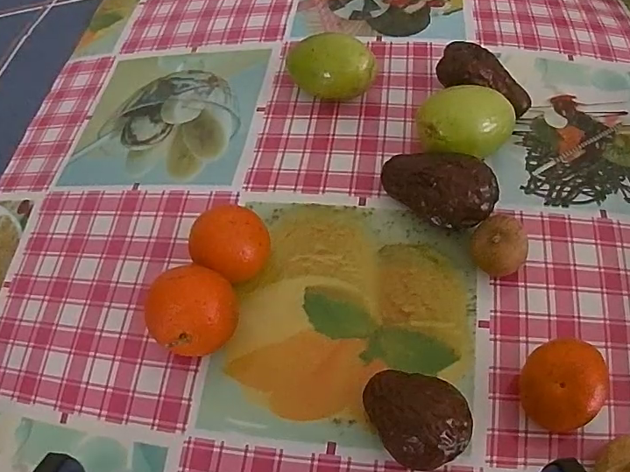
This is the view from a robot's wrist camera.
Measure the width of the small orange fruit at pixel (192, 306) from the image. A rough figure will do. 4 cm
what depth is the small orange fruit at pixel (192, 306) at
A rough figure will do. 21 cm
